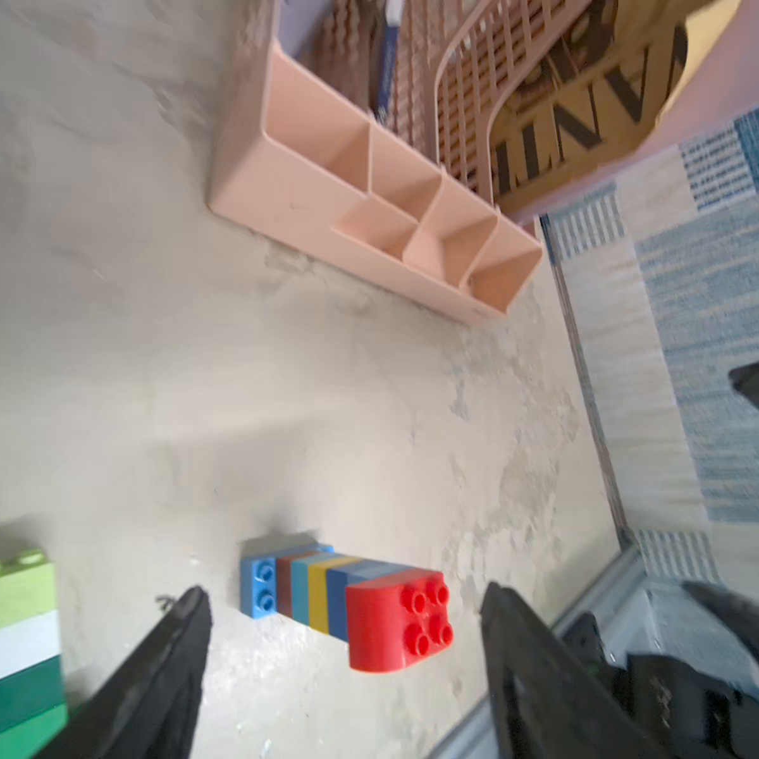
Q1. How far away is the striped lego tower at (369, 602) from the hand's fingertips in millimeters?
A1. 104

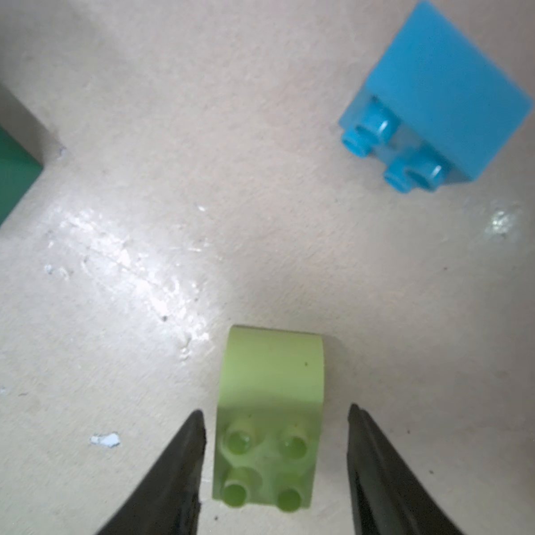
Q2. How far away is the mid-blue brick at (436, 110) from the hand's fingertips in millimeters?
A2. 93

